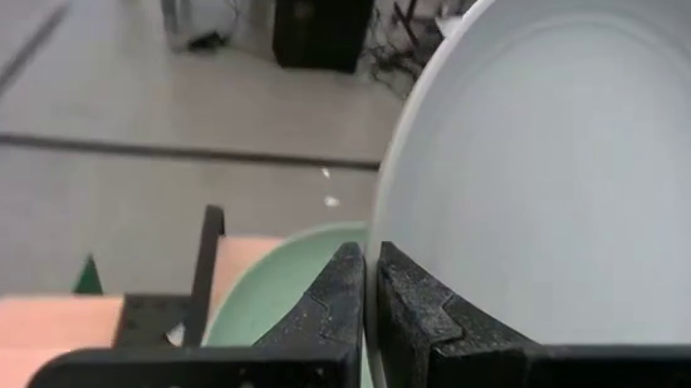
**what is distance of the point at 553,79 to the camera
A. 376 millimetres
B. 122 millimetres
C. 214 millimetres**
B

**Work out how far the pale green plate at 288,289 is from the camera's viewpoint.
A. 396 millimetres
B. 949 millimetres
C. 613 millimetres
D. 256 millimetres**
D

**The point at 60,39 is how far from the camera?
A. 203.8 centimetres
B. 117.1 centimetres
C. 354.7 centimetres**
A

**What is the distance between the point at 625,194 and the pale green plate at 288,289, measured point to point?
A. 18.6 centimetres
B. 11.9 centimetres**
A

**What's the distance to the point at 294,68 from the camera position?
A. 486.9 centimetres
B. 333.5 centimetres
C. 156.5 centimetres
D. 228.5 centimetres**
D

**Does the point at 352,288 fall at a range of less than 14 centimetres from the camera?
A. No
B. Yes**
B

